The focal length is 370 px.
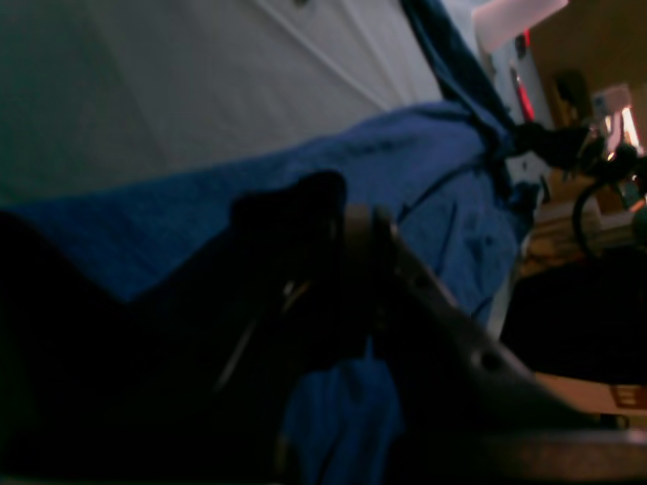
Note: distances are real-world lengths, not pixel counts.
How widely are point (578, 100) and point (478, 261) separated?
270.2 centimetres

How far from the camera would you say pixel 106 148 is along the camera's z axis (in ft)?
0.483

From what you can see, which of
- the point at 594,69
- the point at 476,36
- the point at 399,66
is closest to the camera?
the point at 399,66

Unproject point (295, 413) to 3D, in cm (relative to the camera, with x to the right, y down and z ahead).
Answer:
(-1.3, 8.2, 17.5)

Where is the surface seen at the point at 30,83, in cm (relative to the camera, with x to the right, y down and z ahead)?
(-10.1, -5.5, 13.3)

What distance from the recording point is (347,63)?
0.297 m

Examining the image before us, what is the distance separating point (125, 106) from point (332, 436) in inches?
7.08

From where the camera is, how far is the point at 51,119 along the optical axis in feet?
0.445

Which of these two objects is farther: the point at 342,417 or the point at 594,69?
the point at 594,69

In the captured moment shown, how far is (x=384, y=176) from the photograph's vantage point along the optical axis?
27.7cm

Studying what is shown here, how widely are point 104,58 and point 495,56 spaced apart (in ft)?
2.506

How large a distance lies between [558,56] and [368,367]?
122.45 inches

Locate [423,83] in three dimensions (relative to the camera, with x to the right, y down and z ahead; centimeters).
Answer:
(11.3, -17.8, 40.6)

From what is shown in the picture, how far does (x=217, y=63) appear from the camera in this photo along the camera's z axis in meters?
0.195

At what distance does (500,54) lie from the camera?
0.742 metres

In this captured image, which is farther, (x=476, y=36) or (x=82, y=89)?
(x=476, y=36)

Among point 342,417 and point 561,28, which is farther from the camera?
point 561,28

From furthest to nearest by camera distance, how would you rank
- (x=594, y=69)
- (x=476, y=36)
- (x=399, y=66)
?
(x=594, y=69) > (x=476, y=36) > (x=399, y=66)

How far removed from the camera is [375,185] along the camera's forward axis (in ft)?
0.867

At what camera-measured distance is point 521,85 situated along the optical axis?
83.5cm

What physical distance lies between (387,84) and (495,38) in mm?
457

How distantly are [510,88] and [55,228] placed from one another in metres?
0.863

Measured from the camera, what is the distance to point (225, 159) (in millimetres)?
189
